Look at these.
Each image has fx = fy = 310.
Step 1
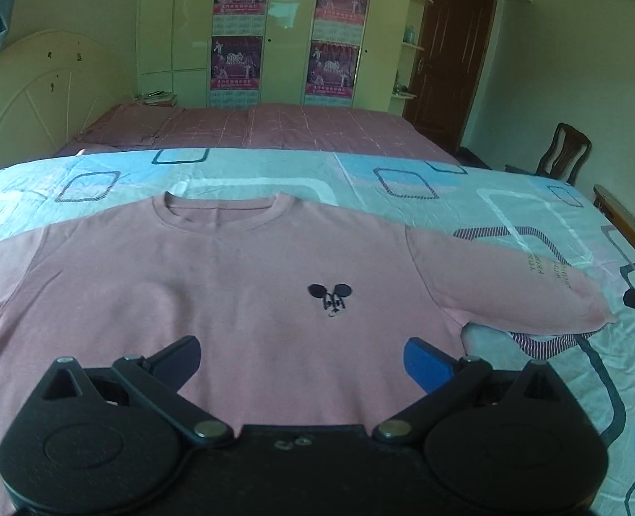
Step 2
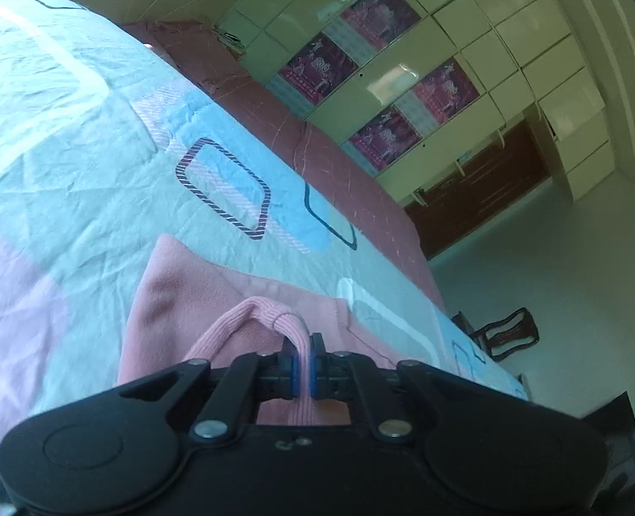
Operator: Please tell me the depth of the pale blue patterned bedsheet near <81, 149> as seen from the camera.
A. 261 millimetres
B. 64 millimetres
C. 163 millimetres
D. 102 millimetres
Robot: C. 163 millimetres
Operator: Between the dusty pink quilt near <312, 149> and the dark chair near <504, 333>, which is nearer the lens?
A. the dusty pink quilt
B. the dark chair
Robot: A. the dusty pink quilt
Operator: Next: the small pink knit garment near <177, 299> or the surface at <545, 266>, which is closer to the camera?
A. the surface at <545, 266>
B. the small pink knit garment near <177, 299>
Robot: B. the small pink knit garment near <177, 299>
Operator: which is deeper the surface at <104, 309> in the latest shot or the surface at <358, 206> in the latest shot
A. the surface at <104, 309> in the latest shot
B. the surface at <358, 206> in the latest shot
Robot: B. the surface at <358, 206> in the latest shot
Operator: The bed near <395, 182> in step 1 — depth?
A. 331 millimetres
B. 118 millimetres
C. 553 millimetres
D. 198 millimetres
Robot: C. 553 millimetres
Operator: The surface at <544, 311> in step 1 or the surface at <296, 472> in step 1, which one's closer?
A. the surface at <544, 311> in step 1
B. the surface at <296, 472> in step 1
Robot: B. the surface at <296, 472> in step 1
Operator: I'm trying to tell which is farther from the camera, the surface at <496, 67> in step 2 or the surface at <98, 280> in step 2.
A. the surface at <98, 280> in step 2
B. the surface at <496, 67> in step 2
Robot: B. the surface at <496, 67> in step 2
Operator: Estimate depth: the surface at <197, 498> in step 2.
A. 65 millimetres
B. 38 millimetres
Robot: B. 38 millimetres
